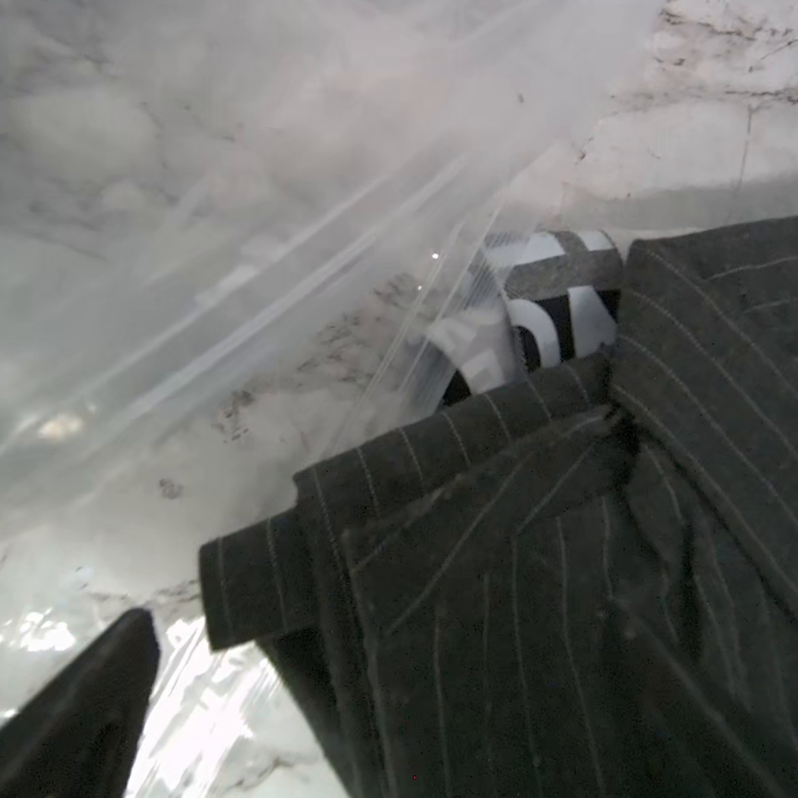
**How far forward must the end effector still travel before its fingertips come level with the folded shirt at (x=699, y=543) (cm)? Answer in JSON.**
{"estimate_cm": 2.8}

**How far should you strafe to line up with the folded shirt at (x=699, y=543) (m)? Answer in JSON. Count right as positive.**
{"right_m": 0.075}

